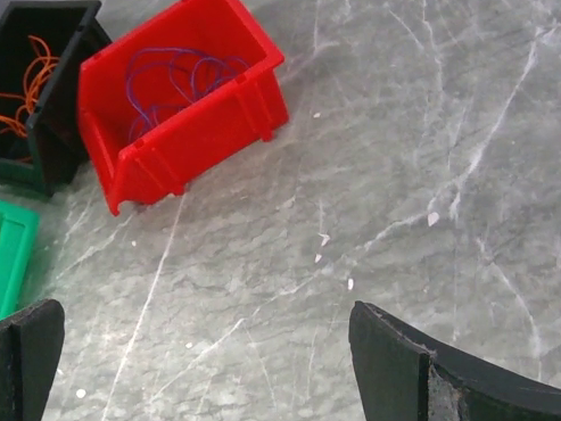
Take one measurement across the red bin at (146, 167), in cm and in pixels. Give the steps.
Actual span ~ 13.3 cm
Edges: (133, 30), (216, 164)
Span in the image = sqrt((216 - 133)**2 + (164 - 30)**2) = 158 px
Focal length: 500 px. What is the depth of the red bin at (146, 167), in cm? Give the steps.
Distance from the camera = focal length * actual span / span in the image = 500 * 13.3 / 158 = 42.1 cm
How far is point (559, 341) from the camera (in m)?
0.30
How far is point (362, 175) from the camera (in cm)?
38.5
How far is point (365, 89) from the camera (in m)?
0.41
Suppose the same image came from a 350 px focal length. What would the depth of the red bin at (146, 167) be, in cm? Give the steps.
Distance from the camera = focal length * actual span / span in the image = 350 * 13.3 / 158 = 29.5 cm
